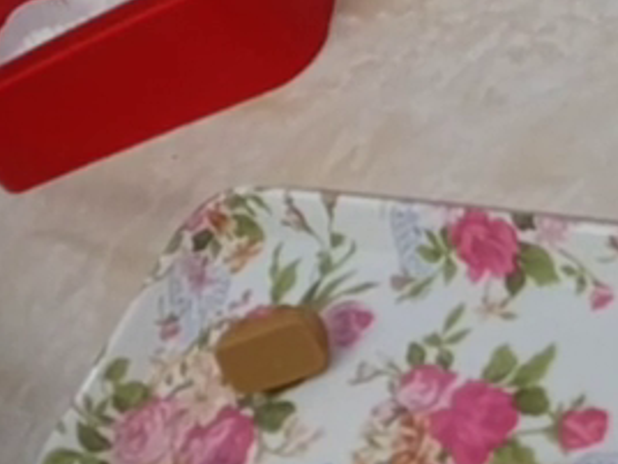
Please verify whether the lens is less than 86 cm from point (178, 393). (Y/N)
Y
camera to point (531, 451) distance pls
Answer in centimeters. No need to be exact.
28 cm
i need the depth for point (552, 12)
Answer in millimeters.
380 mm
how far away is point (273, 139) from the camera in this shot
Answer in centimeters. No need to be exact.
43 cm
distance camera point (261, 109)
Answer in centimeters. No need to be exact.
45 cm
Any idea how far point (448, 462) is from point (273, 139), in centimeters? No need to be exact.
18 cm
